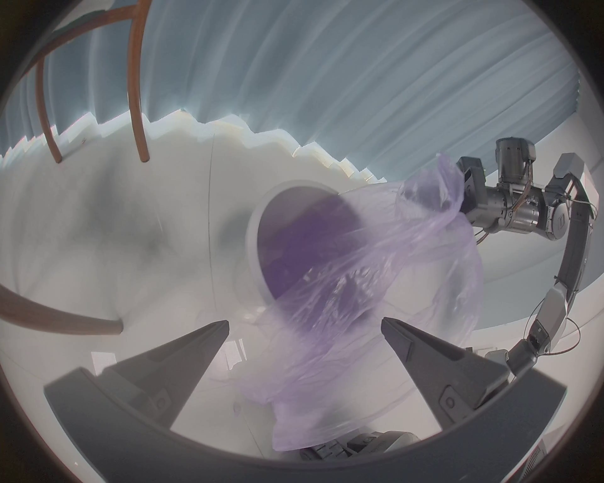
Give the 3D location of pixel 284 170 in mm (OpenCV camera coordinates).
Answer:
(-68, -272, 586)

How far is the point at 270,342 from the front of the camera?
0.34 m

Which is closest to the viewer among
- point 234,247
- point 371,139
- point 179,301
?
point 179,301

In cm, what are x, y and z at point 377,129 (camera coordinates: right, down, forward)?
(36.7, -54.4, 64.8)

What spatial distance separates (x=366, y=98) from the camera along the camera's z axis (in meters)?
0.50

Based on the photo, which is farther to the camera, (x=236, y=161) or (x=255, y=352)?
(x=236, y=161)

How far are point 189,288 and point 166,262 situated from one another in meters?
0.08

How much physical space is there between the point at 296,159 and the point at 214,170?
35.9 centimetres

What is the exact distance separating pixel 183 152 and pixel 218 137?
0.15m

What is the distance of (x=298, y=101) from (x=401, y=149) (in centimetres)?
66.4

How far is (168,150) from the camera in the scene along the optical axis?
1.184 ft

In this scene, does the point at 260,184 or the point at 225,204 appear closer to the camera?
the point at 225,204

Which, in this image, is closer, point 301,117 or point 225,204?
point 225,204

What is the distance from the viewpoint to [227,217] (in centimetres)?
40.4

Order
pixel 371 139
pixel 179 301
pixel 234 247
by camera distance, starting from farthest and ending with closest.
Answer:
1. pixel 371 139
2. pixel 234 247
3. pixel 179 301

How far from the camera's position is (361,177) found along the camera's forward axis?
3.050ft

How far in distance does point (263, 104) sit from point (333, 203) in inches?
18.06

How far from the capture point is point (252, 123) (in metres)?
0.50

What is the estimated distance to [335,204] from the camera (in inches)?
10.97

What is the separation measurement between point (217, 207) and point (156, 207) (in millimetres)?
156

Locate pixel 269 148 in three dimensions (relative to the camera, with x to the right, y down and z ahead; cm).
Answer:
(-12.9, -37.4, 59.2)

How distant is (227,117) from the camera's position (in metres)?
0.50

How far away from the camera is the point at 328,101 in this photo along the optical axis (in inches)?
18.82
